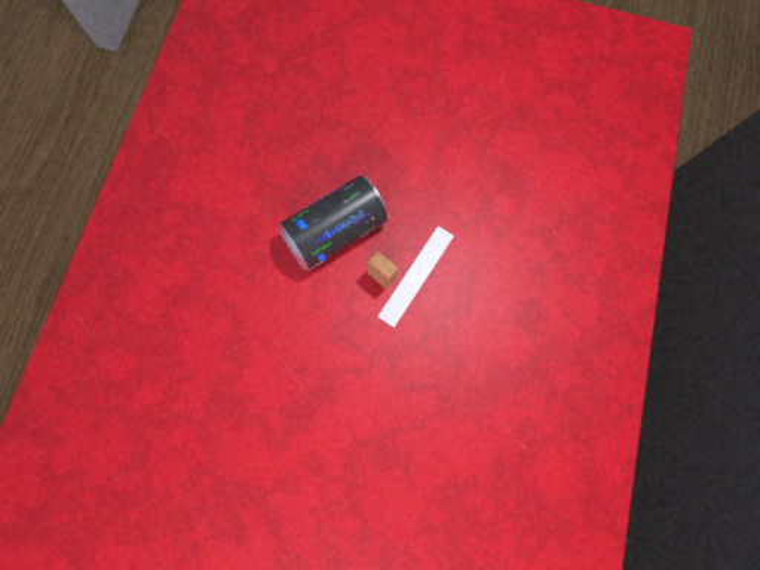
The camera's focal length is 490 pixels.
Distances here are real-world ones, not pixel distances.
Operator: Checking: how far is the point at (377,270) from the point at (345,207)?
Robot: roughly 82 millimeters
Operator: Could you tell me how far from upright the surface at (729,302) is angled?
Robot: roughly 0°
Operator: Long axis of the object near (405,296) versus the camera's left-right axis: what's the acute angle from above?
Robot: roughly 57°
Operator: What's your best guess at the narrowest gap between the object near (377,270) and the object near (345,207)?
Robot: roughly 31 millimeters
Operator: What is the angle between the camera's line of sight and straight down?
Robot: roughly 13°
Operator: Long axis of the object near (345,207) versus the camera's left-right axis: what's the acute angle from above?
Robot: roughly 34°
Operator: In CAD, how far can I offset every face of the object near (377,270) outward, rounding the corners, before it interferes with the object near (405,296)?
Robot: roughly 8 millimeters
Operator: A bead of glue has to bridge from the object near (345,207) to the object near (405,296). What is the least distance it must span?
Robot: roughly 58 millimeters
